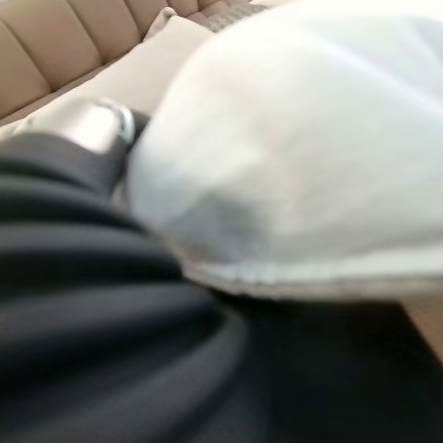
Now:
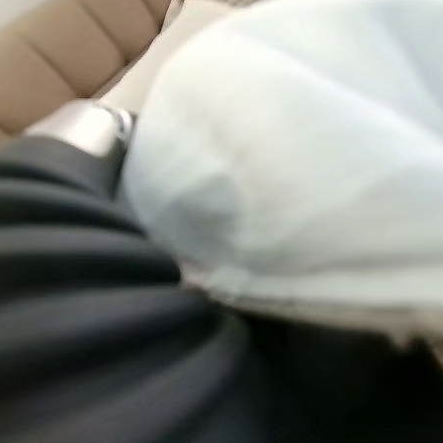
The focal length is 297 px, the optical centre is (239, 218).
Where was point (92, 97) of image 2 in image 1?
[61, 89]
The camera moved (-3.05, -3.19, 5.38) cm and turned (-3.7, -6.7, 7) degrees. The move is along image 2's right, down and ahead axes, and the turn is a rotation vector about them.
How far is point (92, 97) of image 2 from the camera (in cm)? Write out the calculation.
In image 1: (61, 89)
Lens distortion: small
With the camera's turn undone = (61, 89) rotated by (3.7, 6.7, -7) degrees = (87, 95)
Parallax in x = 87 - 92 = -5 px, too small to triangulate
Depth by eye ≈ 72.7 cm
